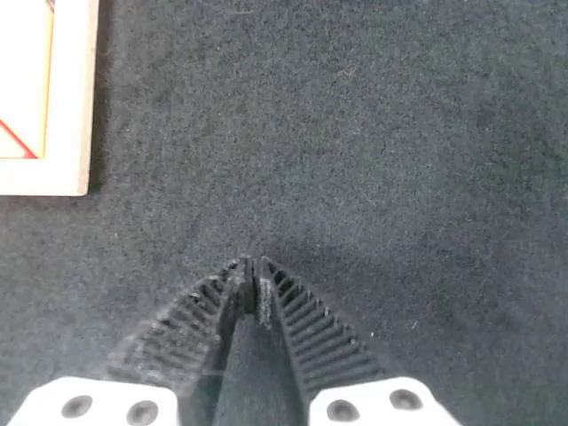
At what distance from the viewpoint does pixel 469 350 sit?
5.87 inches

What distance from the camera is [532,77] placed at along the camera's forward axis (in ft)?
0.514

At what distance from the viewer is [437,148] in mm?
153

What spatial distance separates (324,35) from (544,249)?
11.6cm

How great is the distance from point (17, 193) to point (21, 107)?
0.098 feet

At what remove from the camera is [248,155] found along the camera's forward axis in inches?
5.88

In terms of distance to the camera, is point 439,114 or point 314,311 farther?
point 439,114

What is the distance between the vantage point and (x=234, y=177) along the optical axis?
0.487 feet

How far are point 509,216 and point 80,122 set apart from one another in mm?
160

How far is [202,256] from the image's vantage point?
146 millimetres

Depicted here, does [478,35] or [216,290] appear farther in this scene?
[478,35]

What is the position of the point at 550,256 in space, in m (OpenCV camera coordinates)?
(0.103, 0.019, 0.153)

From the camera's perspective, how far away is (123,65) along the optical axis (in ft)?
0.488

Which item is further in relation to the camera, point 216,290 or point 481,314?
point 481,314

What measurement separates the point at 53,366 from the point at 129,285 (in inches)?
1.50

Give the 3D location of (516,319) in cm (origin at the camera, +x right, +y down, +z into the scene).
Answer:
(8.8, 4.2, 15.0)

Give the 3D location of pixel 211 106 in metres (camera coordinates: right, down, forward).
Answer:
(-0.025, -0.037, 0.150)

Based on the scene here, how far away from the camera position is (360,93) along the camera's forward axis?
0.153 meters

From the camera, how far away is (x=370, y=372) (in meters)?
0.084

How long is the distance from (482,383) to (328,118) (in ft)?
0.371

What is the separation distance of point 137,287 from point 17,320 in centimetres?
4.3
